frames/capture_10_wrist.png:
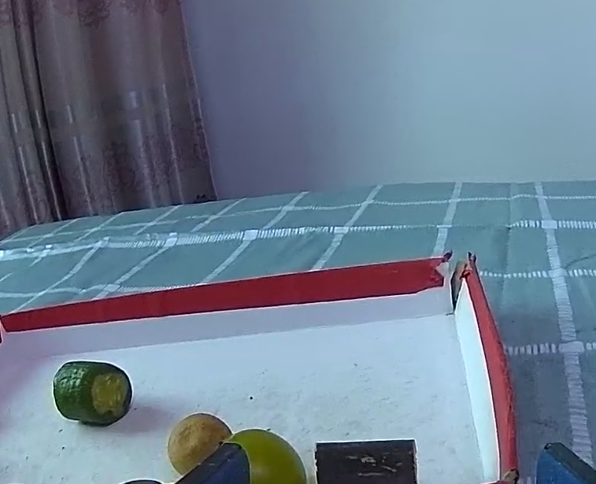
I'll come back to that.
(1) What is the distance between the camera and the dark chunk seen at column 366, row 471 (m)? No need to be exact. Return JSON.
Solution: {"answer_m": 0.2}
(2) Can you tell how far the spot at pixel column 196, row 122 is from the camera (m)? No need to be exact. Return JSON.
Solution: {"answer_m": 1.5}
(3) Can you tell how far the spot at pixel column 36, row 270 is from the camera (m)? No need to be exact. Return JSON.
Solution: {"answer_m": 0.6}
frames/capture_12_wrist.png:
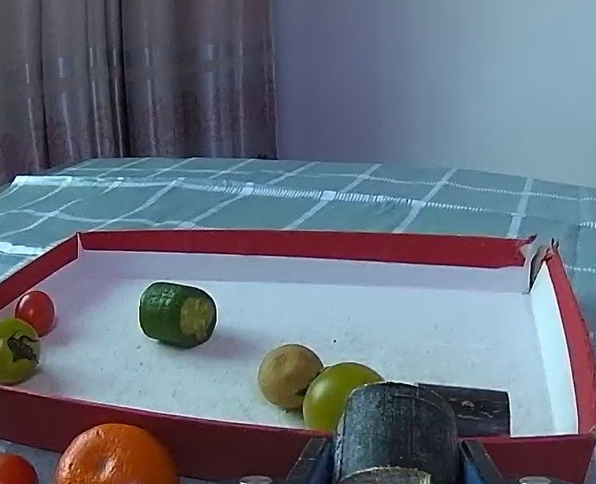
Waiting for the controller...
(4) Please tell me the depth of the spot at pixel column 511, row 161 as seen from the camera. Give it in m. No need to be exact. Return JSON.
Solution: {"answer_m": 1.2}
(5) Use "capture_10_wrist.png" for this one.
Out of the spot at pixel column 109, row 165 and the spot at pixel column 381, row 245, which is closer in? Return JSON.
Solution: {"answer": "spot at pixel column 381, row 245"}
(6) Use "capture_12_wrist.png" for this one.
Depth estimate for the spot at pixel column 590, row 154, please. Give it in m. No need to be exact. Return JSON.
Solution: {"answer_m": 1.0}
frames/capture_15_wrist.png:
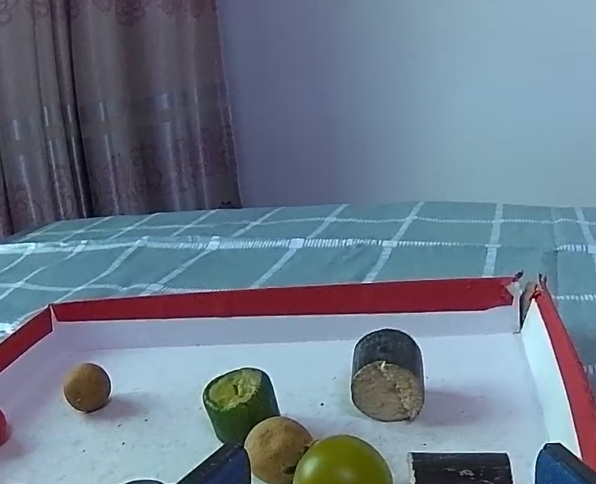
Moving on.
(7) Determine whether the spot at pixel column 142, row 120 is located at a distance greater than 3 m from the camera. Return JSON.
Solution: {"answer": false}
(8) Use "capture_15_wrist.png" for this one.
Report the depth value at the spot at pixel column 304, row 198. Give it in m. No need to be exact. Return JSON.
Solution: {"answer_m": 1.4}
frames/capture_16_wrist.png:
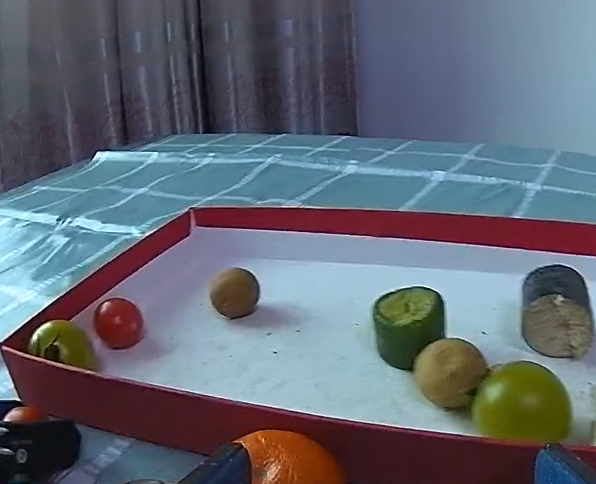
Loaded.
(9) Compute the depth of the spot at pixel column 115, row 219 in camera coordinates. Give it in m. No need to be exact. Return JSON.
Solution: {"answer_m": 0.5}
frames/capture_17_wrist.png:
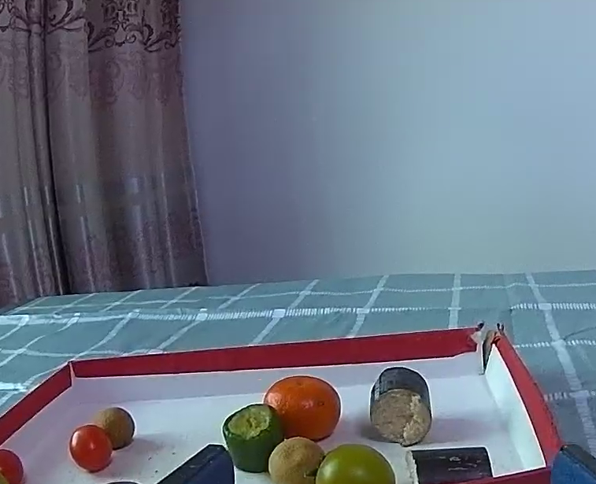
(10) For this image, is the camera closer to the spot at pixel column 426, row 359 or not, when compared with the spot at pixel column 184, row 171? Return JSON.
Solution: {"answer": true}
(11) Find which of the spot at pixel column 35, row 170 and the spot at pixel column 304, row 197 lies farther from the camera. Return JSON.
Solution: {"answer": "spot at pixel column 304, row 197"}
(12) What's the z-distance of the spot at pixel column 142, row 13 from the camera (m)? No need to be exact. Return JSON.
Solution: {"answer_m": 1.4}
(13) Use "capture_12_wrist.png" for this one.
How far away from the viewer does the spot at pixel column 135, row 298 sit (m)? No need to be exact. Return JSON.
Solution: {"answer_m": 0.4}
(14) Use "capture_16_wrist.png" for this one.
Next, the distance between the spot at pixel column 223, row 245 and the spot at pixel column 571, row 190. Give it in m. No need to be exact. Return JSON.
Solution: {"answer_m": 0.3}
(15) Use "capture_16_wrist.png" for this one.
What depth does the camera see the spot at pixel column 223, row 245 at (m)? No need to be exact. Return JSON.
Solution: {"answer_m": 0.4}
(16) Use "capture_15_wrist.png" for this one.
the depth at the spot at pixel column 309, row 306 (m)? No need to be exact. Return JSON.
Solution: {"answer_m": 0.4}
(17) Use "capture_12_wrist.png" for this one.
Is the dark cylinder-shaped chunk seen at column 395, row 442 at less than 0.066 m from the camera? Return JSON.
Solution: {"answer": false}
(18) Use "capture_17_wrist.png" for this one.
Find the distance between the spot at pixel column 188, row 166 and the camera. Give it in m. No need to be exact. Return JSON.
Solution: {"answer_m": 1.6}
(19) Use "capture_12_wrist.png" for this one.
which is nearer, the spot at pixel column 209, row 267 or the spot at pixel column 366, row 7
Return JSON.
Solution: {"answer": "spot at pixel column 209, row 267"}
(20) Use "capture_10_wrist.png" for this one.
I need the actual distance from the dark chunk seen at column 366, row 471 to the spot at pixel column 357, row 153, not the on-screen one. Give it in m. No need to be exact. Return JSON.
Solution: {"answer_m": 1.2}
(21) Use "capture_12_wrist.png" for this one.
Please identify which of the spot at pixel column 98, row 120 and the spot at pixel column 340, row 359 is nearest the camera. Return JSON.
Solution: {"answer": "spot at pixel column 340, row 359"}
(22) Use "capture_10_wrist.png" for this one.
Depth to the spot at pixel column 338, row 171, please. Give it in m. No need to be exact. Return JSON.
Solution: {"answer_m": 1.3}
